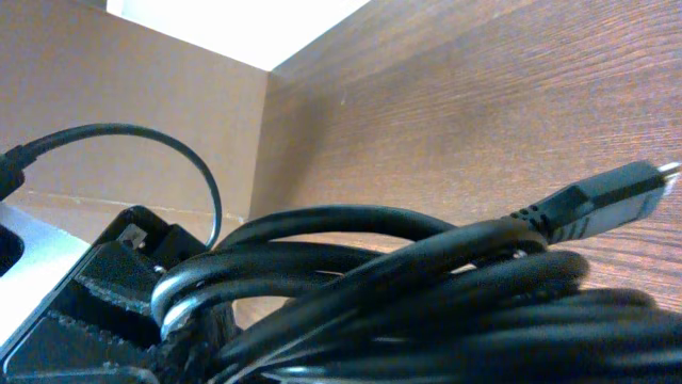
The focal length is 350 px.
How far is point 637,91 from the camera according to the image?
0.284 metres

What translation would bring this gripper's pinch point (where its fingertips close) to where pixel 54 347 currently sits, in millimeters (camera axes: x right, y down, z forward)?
(-92, 16, 17)

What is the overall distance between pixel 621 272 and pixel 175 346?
1.093ft

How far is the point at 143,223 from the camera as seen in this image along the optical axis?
0.551 ft

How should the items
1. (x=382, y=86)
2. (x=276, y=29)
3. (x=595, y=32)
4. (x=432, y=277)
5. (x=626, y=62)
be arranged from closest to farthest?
(x=432, y=277) < (x=626, y=62) < (x=595, y=32) < (x=382, y=86) < (x=276, y=29)

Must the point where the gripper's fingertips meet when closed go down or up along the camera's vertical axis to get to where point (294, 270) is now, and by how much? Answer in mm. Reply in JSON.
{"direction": "up", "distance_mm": 17}

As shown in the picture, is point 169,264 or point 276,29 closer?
point 169,264

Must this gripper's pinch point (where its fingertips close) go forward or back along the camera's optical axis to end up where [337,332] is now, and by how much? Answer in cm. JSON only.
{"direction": "back", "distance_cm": 2.6}

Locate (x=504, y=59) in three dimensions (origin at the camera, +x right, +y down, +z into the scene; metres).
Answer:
(0.187, -0.149, 0.387)

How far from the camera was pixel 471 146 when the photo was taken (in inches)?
15.87

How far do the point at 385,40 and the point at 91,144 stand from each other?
2.112 feet

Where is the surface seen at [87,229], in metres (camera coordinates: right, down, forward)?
(-0.530, 0.081, 0.727)

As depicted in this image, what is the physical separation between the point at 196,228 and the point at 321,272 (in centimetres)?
83.7

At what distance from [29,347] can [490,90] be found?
43.0 centimetres

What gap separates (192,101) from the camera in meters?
0.844

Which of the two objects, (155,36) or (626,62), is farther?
(155,36)

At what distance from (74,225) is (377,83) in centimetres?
68.0

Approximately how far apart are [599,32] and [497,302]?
363mm

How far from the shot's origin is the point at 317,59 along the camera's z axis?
0.743 m

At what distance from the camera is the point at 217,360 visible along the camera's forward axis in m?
0.077

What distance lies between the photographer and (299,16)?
70.1 cm

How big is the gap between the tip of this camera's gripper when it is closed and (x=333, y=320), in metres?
0.028

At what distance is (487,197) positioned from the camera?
377mm

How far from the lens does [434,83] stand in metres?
0.466

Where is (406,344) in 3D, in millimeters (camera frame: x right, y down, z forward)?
(14, 30, 68)

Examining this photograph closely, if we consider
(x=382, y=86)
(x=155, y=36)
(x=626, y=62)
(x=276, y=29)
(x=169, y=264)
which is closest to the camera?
(x=169, y=264)

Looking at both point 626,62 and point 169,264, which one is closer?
point 169,264
